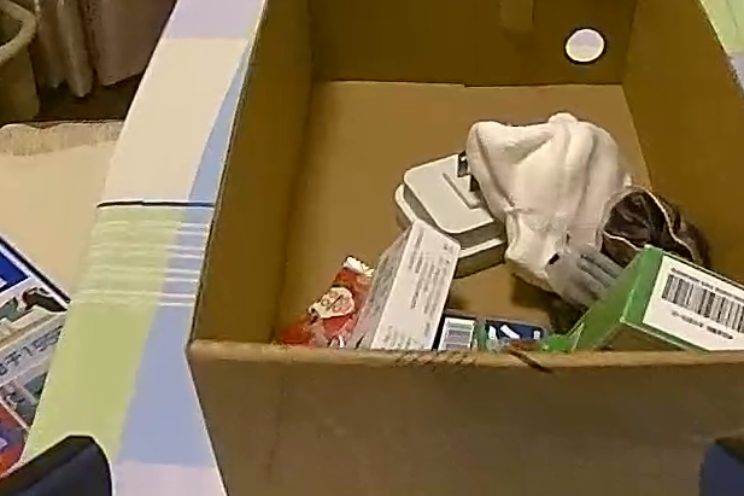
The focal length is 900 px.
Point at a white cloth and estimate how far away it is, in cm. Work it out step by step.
Position in the image: (549, 181)
Edges: (495, 217), (623, 164)
Apparent size = √((623 − 495)² + (217 − 164)²) = 139 px
True size ≈ 7.0 cm
Depth = focal length × true size / apparent size = 900 × 7.0 / 139 = 45.3 cm
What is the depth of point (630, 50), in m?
0.57
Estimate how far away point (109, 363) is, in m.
0.43
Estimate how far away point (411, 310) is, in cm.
39.0
